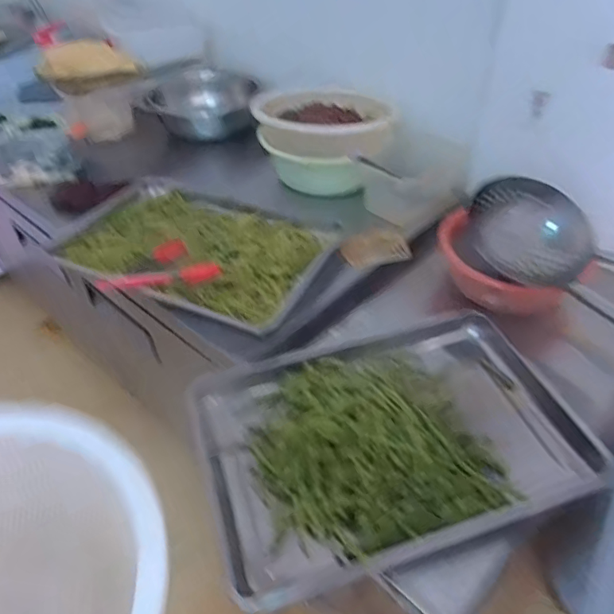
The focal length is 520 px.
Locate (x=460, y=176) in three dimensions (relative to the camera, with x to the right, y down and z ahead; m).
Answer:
(0.381, -0.326, 1.296)

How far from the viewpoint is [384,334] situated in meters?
1.00

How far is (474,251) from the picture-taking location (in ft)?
3.03

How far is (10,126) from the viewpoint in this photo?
1194mm

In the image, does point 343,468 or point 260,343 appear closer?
point 343,468

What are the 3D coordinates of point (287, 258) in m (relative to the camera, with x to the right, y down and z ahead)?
(-0.040, -0.099, 1.076)

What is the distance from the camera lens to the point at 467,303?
106.5cm

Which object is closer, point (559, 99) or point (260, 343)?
point (260, 343)

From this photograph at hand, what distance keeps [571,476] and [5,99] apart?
1531 mm

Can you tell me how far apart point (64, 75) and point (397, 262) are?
0.90 m

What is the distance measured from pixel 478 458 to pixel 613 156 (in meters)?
0.69

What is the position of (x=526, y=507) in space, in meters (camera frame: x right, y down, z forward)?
(0.298, 0.272, 0.706)

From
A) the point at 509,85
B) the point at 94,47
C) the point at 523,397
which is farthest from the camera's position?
the point at 94,47

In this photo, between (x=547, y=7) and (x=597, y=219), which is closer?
(x=547, y=7)

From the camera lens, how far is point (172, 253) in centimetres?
107.0

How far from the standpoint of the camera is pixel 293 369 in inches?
35.38

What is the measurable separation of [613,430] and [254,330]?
636 millimetres

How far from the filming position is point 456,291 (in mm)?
1068

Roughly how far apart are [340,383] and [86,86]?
3.564ft

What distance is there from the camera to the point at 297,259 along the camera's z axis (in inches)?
42.72

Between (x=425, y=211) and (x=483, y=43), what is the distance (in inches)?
14.97

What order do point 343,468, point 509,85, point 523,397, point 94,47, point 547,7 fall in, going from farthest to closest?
point 94,47 > point 509,85 > point 547,7 > point 523,397 > point 343,468

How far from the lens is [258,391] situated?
2.920 ft
